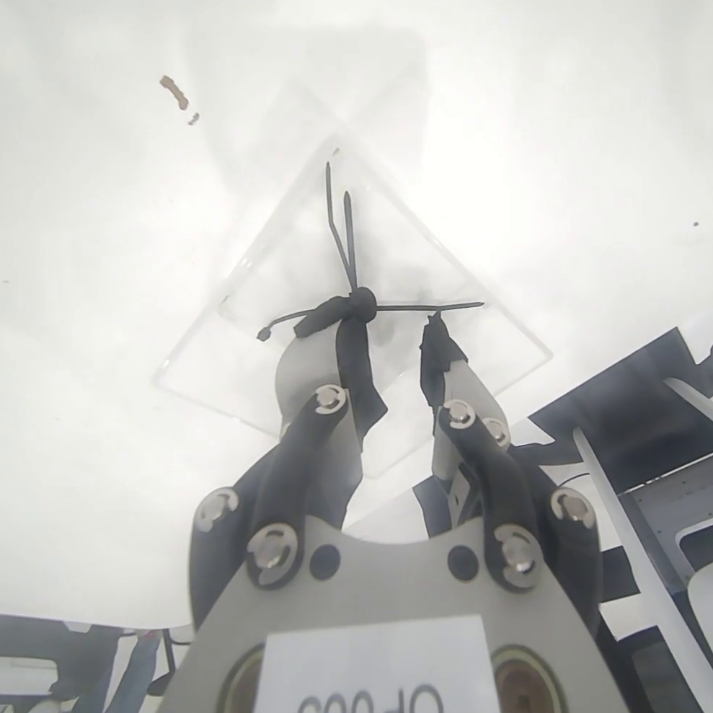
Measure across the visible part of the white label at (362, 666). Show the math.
Real size ≈ 3.3 cm
Edges: (262, 666), (490, 666)
Size in the image = 490 − 262 = 228 px
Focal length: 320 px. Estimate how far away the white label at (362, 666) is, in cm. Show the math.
Depth = focal length × real size ÷ size in the image = 320 × 3.3 ÷ 228 = 4.6 cm
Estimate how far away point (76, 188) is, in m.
0.105
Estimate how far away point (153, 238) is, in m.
0.116
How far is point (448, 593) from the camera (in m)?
0.055
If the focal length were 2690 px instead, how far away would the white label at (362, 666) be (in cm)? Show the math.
Depth = focal length × real size ÷ size in the image = 2690 × 3.3 ÷ 228 = 38.9 cm
